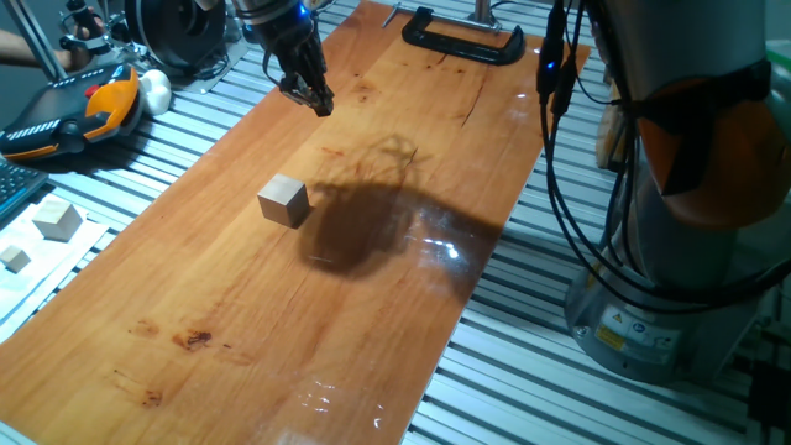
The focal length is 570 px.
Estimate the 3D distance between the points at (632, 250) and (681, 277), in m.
0.061
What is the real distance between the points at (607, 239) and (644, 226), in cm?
5.2
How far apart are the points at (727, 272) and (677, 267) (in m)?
0.057
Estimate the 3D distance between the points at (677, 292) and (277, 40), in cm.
57.5
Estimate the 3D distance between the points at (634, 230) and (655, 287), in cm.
7.1
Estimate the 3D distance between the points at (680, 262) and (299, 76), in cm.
53.4
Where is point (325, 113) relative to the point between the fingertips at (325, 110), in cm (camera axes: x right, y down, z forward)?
0.2, 0.7, -1.7
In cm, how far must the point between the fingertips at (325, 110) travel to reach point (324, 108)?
2.0
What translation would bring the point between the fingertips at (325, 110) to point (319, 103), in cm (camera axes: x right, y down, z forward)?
-0.5, -0.4, -3.3
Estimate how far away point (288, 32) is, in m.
0.724
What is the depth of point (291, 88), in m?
0.753
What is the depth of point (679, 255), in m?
0.654
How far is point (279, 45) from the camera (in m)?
0.733
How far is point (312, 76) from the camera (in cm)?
78.8
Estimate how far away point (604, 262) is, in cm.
71.7
